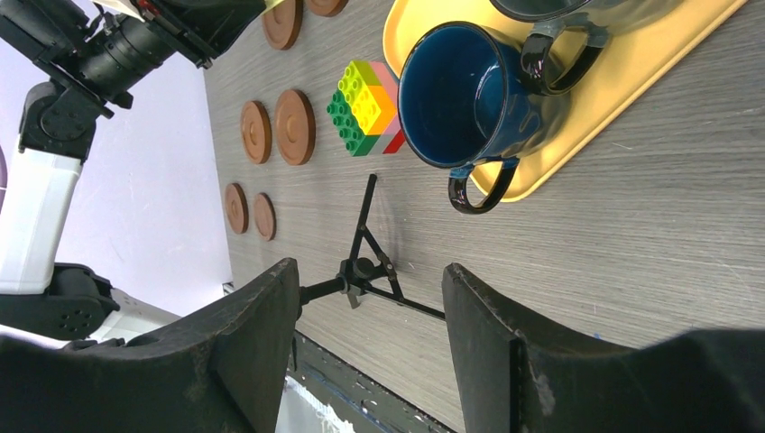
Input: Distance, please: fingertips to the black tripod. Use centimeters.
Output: Approximately 25.0 cm
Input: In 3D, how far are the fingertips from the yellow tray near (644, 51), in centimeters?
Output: Approximately 21.5 cm
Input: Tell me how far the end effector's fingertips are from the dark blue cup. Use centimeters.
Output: Approximately 20.1 cm
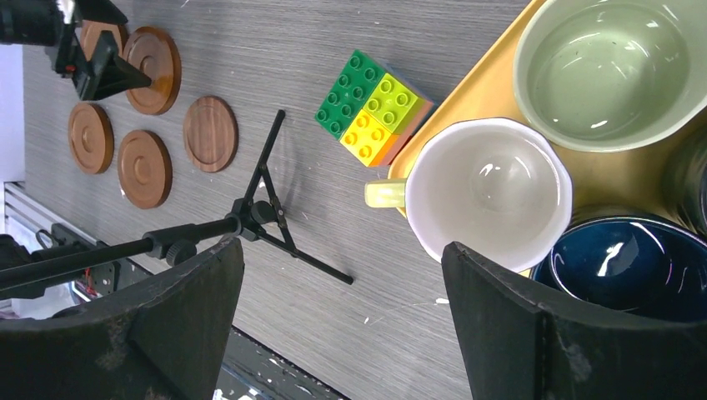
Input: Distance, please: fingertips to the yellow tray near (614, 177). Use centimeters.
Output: Approximately 21.6 cm
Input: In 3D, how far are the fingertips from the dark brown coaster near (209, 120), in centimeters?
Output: Approximately 34.2 cm
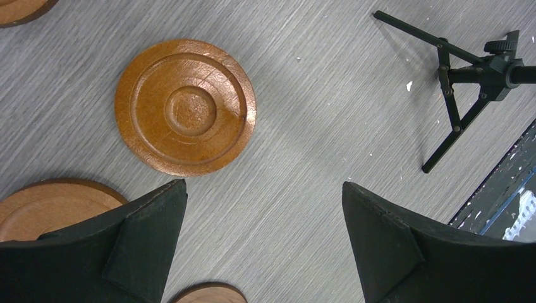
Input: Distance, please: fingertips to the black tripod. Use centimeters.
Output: Approximately 23.2 cm
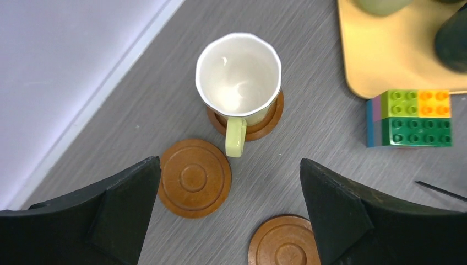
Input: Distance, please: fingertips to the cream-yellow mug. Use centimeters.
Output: Approximately 17.4 cm
